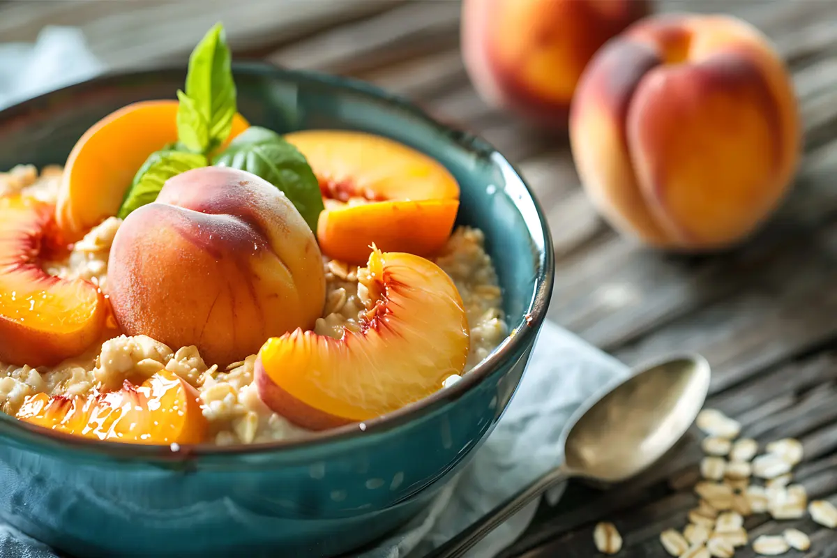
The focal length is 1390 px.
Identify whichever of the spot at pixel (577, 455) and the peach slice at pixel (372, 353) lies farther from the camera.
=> the spot at pixel (577, 455)
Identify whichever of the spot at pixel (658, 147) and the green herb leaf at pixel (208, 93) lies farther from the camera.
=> the spot at pixel (658, 147)
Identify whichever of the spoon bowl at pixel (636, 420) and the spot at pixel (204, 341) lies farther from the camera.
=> the spoon bowl at pixel (636, 420)
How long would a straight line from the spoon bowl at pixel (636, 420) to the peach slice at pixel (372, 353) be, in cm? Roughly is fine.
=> 11 centimeters
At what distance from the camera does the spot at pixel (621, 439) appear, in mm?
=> 425 millimeters
